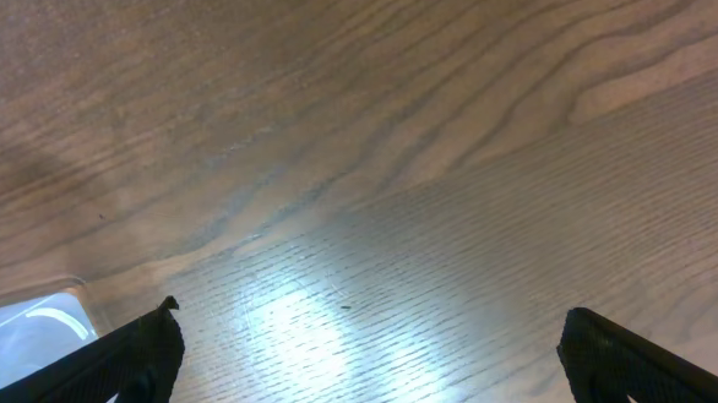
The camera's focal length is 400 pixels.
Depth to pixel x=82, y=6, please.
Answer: 214 mm, roughly.
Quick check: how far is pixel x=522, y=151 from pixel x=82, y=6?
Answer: 261 mm
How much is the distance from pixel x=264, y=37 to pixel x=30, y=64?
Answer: 130 mm
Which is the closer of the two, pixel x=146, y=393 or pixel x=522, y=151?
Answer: Looks like pixel x=146, y=393.
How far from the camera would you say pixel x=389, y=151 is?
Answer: Pixel x=389, y=151 sits about 238 mm away.
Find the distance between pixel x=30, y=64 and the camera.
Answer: 221 mm from the camera.
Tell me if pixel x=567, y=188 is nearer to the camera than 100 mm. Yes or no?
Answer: No.
